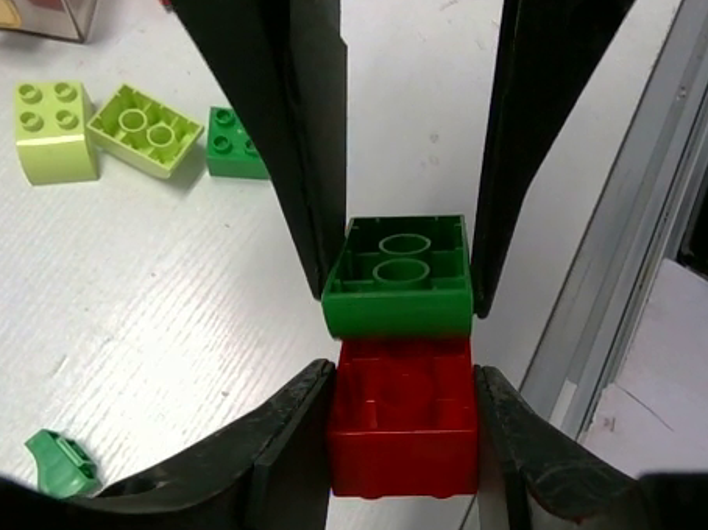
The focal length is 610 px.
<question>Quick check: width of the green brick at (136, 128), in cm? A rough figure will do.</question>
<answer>Something like 5 centimetres.</answer>
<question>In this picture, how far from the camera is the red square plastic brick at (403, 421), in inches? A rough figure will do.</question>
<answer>5 inches from the camera.</answer>
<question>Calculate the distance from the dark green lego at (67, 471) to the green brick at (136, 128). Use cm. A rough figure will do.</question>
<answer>18 centimetres</answer>
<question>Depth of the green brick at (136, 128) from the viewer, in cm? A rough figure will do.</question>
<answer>That's 32 centimetres.</answer>
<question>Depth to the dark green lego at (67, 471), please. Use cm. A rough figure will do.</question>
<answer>Roughly 27 centimetres from the viewpoint.</answer>
